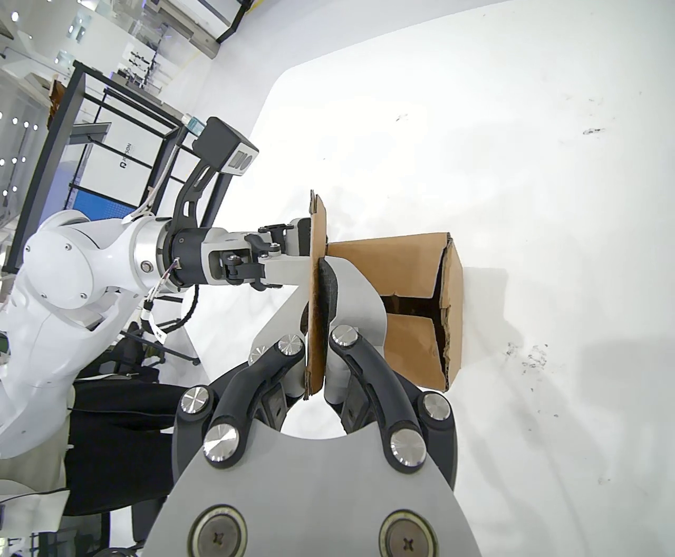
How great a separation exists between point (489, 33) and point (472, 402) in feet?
1.130

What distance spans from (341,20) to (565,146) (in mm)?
2309

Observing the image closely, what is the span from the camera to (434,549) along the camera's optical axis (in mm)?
44

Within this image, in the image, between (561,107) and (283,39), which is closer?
(561,107)

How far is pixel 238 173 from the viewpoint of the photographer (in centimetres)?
24.9

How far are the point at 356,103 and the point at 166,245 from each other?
0.306m

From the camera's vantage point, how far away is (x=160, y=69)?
140.94 inches

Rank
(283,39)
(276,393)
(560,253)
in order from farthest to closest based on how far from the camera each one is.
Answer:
(283,39) → (560,253) → (276,393)

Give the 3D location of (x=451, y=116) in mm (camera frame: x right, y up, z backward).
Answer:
(131, 156, -239)

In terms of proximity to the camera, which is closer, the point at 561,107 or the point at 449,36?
the point at 561,107

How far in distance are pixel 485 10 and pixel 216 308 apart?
0.558 m

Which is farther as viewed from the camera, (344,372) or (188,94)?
(188,94)

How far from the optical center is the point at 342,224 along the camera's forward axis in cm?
30.8

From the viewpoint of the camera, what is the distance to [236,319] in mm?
421

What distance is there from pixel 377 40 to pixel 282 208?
11.08 inches

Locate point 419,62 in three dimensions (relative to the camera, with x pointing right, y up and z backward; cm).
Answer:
(11.9, 25.1, -28.2)

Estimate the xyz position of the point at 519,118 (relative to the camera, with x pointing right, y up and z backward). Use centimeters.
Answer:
(16.8, 13.1, -19.5)

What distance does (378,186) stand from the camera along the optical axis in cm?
28.4

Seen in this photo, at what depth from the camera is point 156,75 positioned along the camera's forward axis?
11.771 ft

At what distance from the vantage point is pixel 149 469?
70.8cm

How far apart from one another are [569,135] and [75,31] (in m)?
5.320

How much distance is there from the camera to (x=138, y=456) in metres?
0.696

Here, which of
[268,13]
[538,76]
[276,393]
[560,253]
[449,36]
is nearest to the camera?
[276,393]
